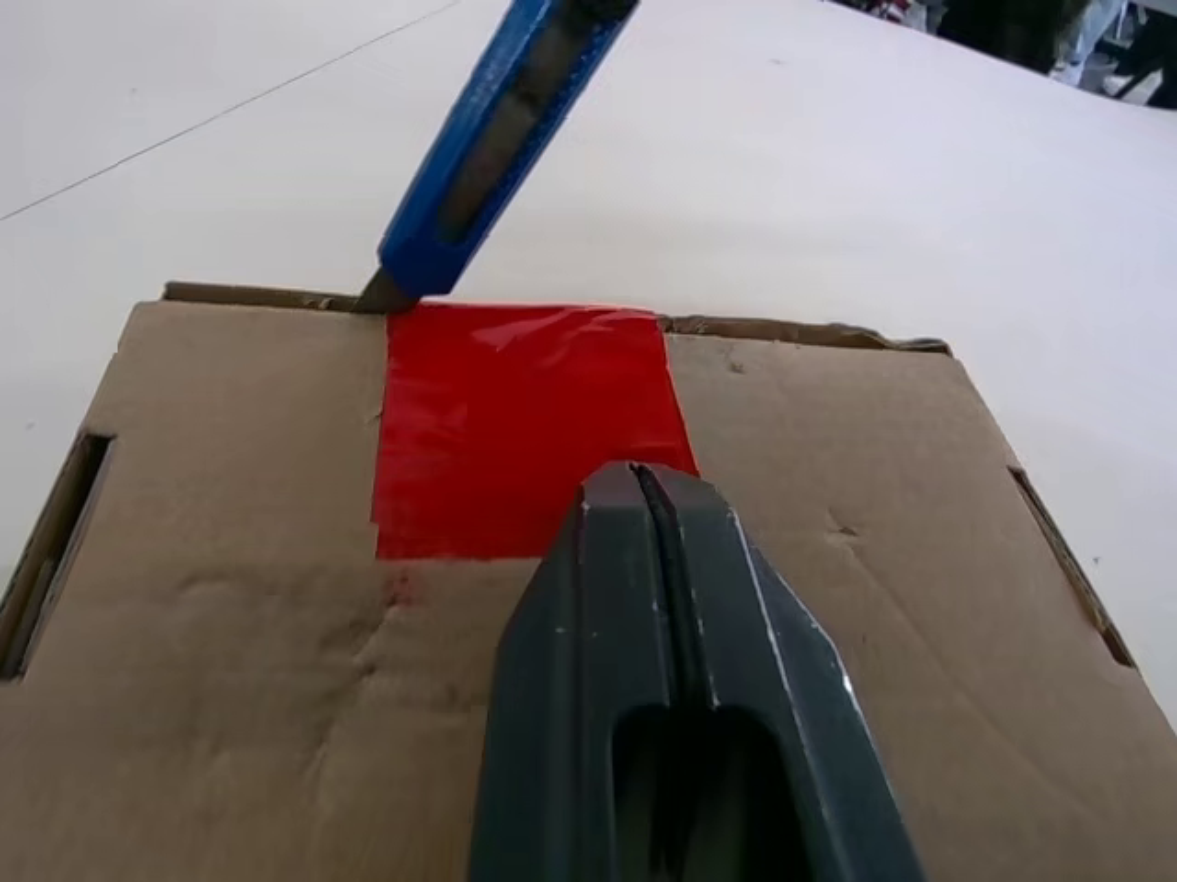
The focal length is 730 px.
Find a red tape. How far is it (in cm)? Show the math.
Position in the image: (515, 427)
Edge pixels: (379, 431), (685, 431)
Size in the image = 685 - 379 = 306 px
Real size ≈ 4.6 cm
Distance from the camera = focal length * real size / size in the image = 730 * 4.6 / 306 = 11.0 cm
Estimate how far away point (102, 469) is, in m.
0.094
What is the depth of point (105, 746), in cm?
7.3
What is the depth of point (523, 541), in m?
0.096
